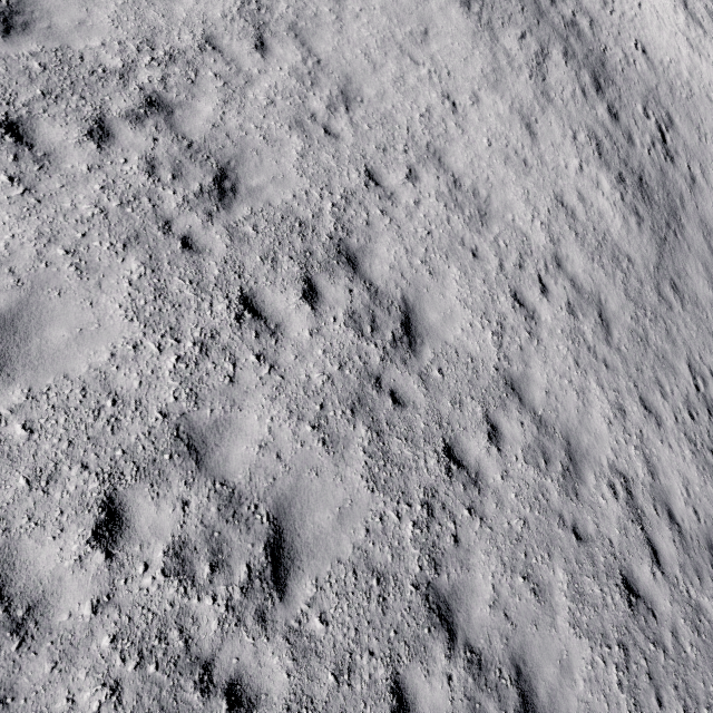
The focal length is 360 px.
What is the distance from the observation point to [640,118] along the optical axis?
536 inches

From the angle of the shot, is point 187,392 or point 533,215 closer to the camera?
point 187,392

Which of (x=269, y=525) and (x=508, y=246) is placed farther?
(x=508, y=246)

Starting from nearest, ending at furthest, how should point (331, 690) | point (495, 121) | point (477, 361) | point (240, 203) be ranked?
point (331, 690)
point (240, 203)
point (477, 361)
point (495, 121)

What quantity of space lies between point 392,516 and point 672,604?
19.5ft

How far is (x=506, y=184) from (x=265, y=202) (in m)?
6.47

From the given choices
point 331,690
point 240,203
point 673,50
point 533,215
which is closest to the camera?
point 331,690

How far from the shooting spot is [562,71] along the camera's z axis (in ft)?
40.3

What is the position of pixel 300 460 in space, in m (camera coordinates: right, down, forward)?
(-0.79, 1.46, 4.98)

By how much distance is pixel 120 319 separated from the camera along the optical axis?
15.7ft

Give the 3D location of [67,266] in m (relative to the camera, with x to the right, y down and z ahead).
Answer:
(-3.86, -1.20, 4.77)

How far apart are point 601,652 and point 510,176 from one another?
33.5 feet

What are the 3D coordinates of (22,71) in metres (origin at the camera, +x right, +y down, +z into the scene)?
(-5.17, -4.41, 5.53)

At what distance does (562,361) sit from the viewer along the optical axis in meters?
7.88

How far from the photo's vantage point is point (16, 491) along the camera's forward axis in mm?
3789

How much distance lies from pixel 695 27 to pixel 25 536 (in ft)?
112

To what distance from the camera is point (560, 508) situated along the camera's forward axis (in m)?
6.43

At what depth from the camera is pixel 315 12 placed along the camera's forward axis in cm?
857

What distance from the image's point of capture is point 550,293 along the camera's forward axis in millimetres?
8562

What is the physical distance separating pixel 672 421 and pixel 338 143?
10.2 m

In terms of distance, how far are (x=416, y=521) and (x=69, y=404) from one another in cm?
481

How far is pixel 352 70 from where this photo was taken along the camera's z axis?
845cm

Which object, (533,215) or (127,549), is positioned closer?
(127,549)
